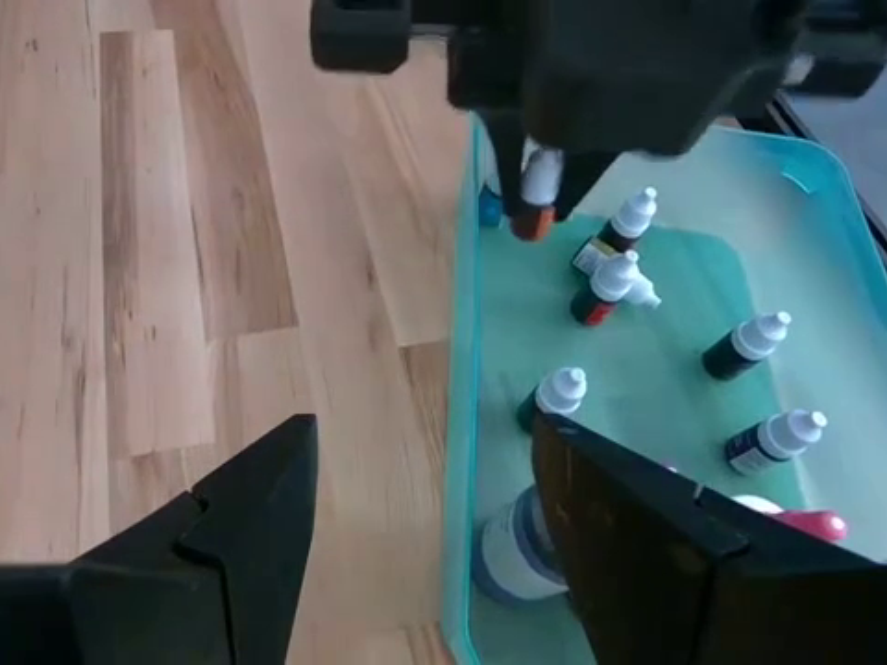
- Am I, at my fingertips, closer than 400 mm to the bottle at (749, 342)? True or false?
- True
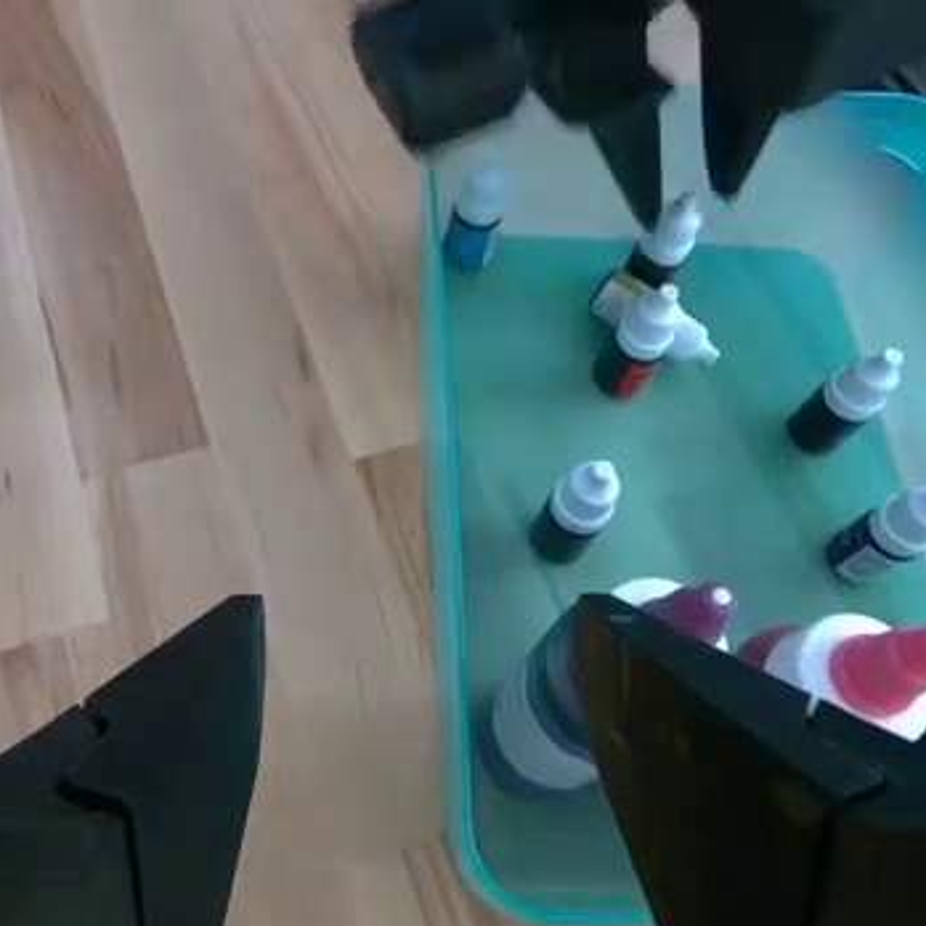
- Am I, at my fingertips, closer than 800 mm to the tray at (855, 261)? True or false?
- True
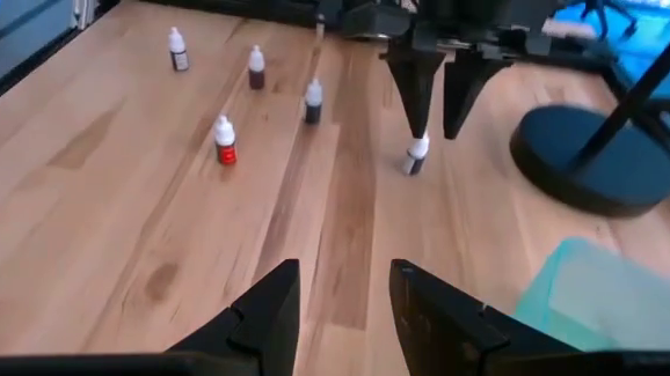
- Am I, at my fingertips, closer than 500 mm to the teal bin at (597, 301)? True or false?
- True
